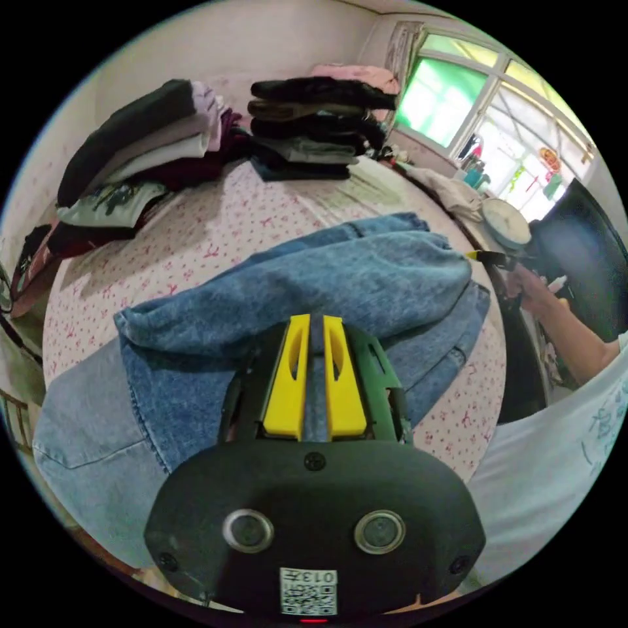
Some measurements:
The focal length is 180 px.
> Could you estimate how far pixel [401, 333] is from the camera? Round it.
0.24 m.
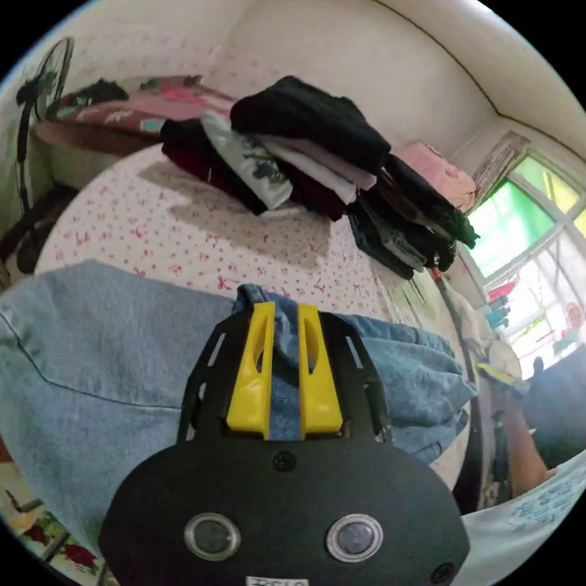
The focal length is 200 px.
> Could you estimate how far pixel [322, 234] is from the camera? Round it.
0.51 m.
